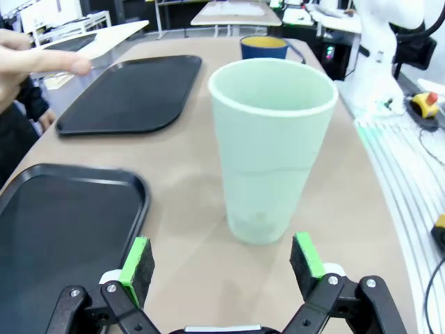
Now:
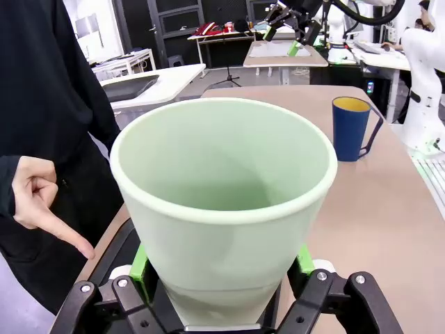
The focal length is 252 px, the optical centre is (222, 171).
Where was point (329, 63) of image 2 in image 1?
[283, 23]
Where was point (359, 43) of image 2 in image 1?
[321, 7]
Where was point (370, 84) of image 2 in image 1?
[330, 49]
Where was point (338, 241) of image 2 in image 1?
[224, 201]
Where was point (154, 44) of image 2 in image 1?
[112, 6]
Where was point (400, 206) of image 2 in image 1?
[320, 163]
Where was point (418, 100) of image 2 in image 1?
[367, 54]
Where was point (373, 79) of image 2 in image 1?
[333, 45]
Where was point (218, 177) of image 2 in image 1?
out of view
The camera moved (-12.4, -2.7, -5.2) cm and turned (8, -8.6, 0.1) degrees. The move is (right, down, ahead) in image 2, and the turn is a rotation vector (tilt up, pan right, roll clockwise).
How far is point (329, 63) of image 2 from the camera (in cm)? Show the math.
Match in image 1: (283, 23)
Lens distortion: too large to triangulate
Depth ≈ 159.5 cm
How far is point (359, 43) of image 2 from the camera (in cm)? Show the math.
Match in image 1: (321, 7)
Lens distortion: too large to triangulate
Depth ≈ 204.6 cm
